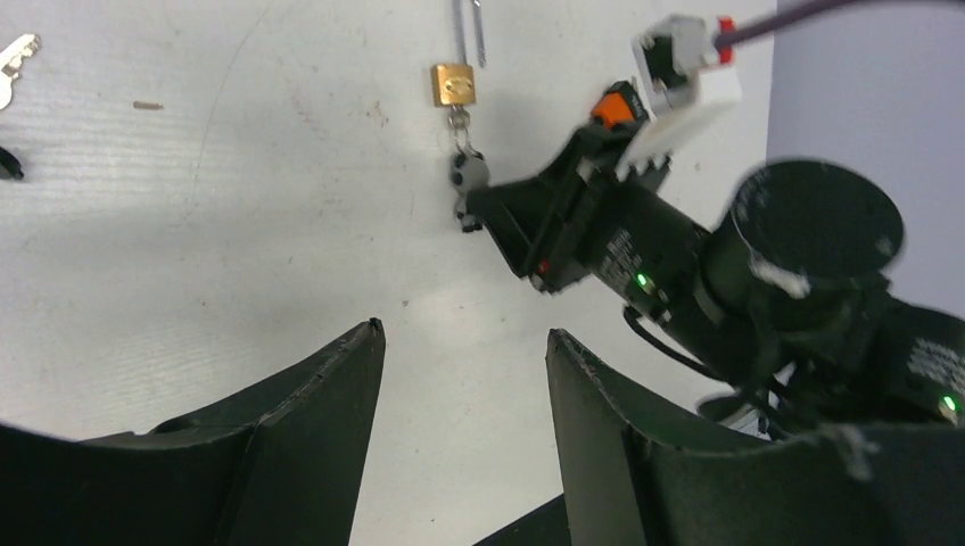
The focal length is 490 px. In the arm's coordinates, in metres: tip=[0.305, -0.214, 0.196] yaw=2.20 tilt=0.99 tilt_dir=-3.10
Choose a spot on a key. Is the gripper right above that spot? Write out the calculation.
Key: pixel (25, 46)
Spot straight below the gripper: (274, 278)
Error right in the image ≈ -0.100 m
Error up in the image ≈ 0.109 m
Image right, in the arm's axes = (cos(yaw), sin(yaw)) = (cos(2.20), sin(2.20)) = (-0.589, 0.808)
Image up, in the arm's axes = (-sin(yaw), cos(yaw)) = (-0.808, -0.589)
Move = error right × image right + error up × image up = -0.100 × (-0.589, 0.808) + 0.109 × (-0.808, -0.589) = (-0.029, -0.145) m
New position = tip + move = (0.305, -0.214) + (-0.029, -0.145) = (0.276, -0.359) m
Length of the move = √((-0.029)² + (-0.145)²) = 0.148 m
Lined up (within 0.02 m)? 0.148 ≥ 0.02, so no
